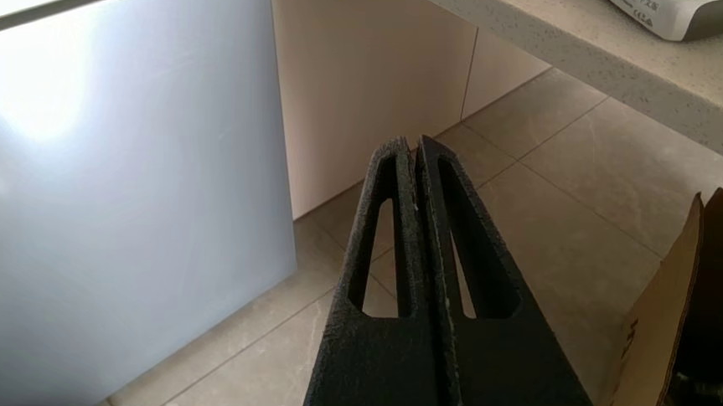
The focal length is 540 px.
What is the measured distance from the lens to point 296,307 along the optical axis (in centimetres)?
131.7

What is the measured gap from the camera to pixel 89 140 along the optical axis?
73.4cm

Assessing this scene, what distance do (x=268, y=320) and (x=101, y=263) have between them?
49.1cm

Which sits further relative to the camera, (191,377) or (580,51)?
(191,377)

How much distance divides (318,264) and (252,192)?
394 mm

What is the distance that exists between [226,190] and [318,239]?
46.0 centimetres

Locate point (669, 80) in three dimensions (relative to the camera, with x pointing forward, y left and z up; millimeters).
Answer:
(456, -268, 106)

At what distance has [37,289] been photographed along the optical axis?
0.82 meters

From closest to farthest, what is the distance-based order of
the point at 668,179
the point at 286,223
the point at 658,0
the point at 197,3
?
the point at 658,0 → the point at 197,3 → the point at 286,223 → the point at 668,179

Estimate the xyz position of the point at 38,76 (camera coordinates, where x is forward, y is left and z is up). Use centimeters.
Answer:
(64.1, 38.8, 15.3)

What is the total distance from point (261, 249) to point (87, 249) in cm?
38.4

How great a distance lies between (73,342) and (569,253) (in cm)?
118.0

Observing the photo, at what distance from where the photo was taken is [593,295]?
137.4cm

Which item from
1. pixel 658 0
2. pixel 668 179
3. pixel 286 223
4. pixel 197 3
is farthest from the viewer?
pixel 668 179

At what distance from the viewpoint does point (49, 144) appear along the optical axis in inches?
27.56

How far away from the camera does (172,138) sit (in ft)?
2.72

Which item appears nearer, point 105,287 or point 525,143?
point 105,287

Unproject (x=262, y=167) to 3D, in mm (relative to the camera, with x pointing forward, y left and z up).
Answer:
(1007, 184, 68)

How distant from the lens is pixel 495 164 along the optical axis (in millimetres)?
1668

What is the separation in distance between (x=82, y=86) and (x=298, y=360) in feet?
2.52

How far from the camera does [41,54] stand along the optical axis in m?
0.63

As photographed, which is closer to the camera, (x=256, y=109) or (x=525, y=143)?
(x=256, y=109)

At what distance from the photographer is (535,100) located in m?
1.88
